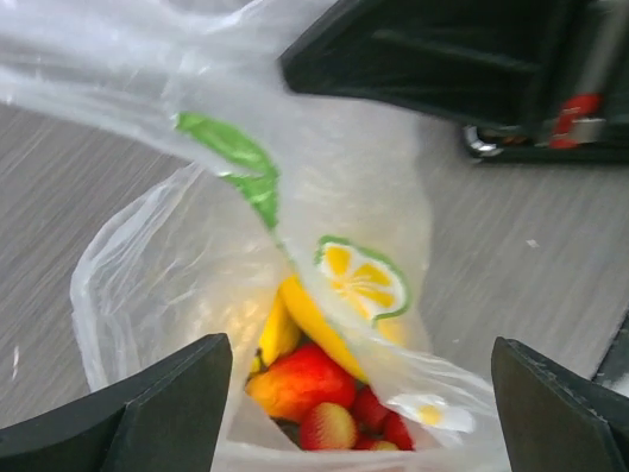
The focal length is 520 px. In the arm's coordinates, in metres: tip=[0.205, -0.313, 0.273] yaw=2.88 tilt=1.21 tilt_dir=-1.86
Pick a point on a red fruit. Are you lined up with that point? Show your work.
Red fruit: at (328, 429)
Going straight down, the gripper lands at: (341, 413)
Offset right in the picture ≈ -0.009 m
Offset up in the picture ≈ -0.011 m
Picture right, in the arm's axes = (cos(yaw), sin(yaw)) = (cos(2.88), sin(2.88)) = (-0.966, 0.259)
Picture up, in the arm's axes = (-sin(yaw), cos(yaw)) = (-0.259, -0.966)
Move = offset right · picture right + offset up · picture up = -0.009 · (-0.966, 0.259) + (-0.011) · (-0.259, -0.966) = (0.012, 0.008) m
Target = tip + move = (0.205, -0.313) + (0.012, 0.008) = (0.217, -0.305) m
Length of the move = √(0.012² + 0.008²) = 0.014 m
Lined up (within 0.02 m)? 0.014 < 0.02, so yes
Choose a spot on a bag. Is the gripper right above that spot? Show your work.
Bag: at (146, 67)
Going straight down, the gripper lands at: (341, 413)
Offset right in the picture ≈ -0.056 m
Offset up in the picture ≈ 0.063 m
Picture right, in the arm's axes = (cos(yaw), sin(yaw)) = (cos(2.88), sin(2.88)) = (-0.966, 0.259)
Picture up, in the arm's axes = (-sin(yaw), cos(yaw)) = (-0.259, -0.966)
Move = offset right · picture right + offset up · picture up = -0.056 · (-0.966, 0.259) + 0.063 · (-0.259, -0.966) = (0.038, -0.075) m
Target = tip + move = (0.205, -0.313) + (0.038, -0.075) = (0.243, -0.388) m
Length of the move = √(0.038² + (-0.075)²) = 0.084 m
Lined up (within 0.02 m)? 0.084 ≥ 0.02, so no
